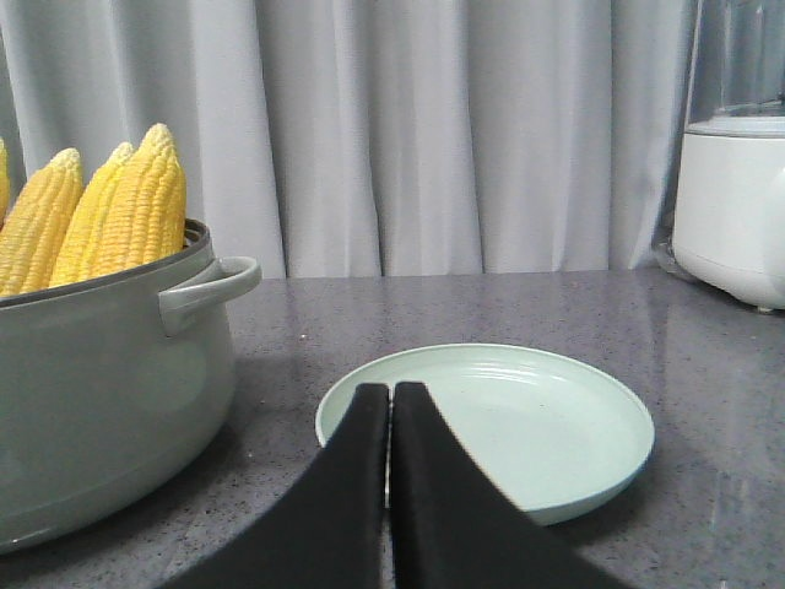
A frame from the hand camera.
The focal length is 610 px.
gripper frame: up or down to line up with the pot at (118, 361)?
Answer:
down
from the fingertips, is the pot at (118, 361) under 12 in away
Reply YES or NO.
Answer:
YES.
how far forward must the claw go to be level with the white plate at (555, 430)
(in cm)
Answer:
21.8
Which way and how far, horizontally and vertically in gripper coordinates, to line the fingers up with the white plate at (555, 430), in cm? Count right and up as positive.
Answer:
10.2, -15.4
